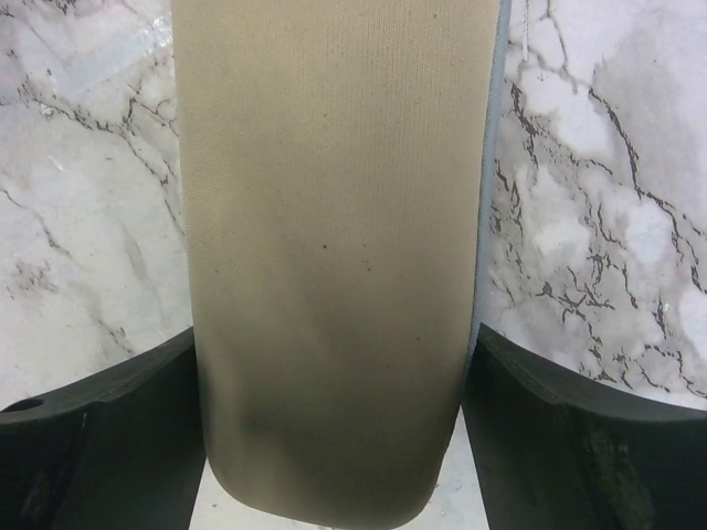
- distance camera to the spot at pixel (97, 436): 7.5 centimeters
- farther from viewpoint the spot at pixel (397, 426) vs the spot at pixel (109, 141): the spot at pixel (109, 141)
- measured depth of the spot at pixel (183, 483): 11.1 centimeters
